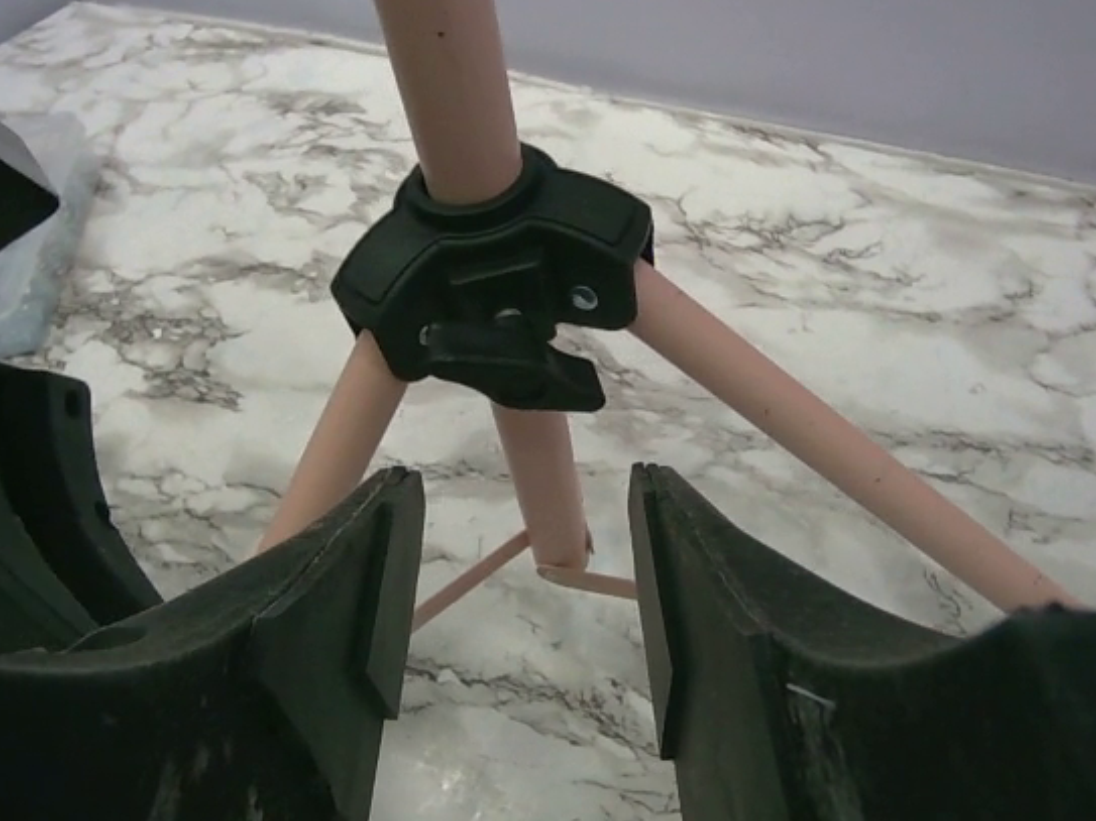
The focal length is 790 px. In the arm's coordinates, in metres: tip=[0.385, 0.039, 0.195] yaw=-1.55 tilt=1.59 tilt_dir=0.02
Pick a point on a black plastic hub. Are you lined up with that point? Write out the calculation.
Black plastic hub: pixel (461, 291)
Where the gripper would land if lowered straight down: (591, 767)
Gap right in the image: about -0.008 m
Gap up in the image: about 0.025 m
Image right, in the arm's axes = (cos(yaw), sin(yaw)) = (cos(-1.55), sin(-1.55)) = (0.021, -1.000)
Image up, in the arm's axes = (-sin(yaw), cos(yaw)) = (1.000, 0.021)
Move = gap right * image right + gap up * image up = -0.008 * (0.021, -1.000) + 0.025 * (1.000, 0.021) = (0.025, 0.009) m
Goal = tip + move = (0.385, 0.039) + (0.025, 0.009) = (0.410, 0.048) m
Length of the move = sqrt(0.025^2 + 0.009^2) = 0.027 m
Lined up (within 0.02 m)? 0.027 >= 0.02, so no
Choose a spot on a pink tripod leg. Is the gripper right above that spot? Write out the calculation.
Pink tripod leg: pixel (673, 325)
Where the gripper would land if lowered straight down: (591, 767)
Gap right in the image: about 0.031 m
Gap up in the image: about 0.025 m
Image right, in the arm's axes = (cos(yaw), sin(yaw)) = (cos(-1.55), sin(-1.55)) = (0.021, -1.000)
Image up, in the arm's axes = (-sin(yaw), cos(yaw)) = (1.000, 0.021)
Move = gap right * image right + gap up * image up = 0.031 * (0.021, -1.000) + 0.025 * (1.000, 0.021) = (0.026, -0.030) m
Goal = tip + move = (0.385, 0.039) + (0.026, -0.030) = (0.411, 0.009) m
Length of the move = sqrt(0.026^2 + (-0.030)^2) = 0.040 m
Lined up (within 0.02 m)? 0.040 >= 0.02, so no
